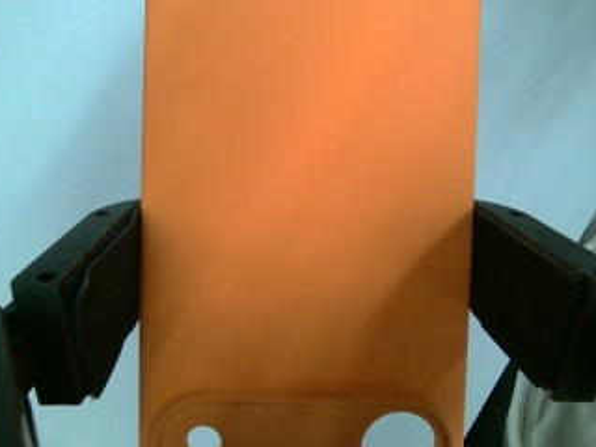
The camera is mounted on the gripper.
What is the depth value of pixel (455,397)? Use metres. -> Depth: 0.089m.
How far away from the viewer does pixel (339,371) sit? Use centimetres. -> Maybe 8.6cm.
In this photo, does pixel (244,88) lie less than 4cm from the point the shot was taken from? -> No.
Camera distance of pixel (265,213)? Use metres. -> 0.084m or so.
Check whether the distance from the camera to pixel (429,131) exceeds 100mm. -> No.
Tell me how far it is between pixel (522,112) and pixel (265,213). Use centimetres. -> Roughly 21.2cm.
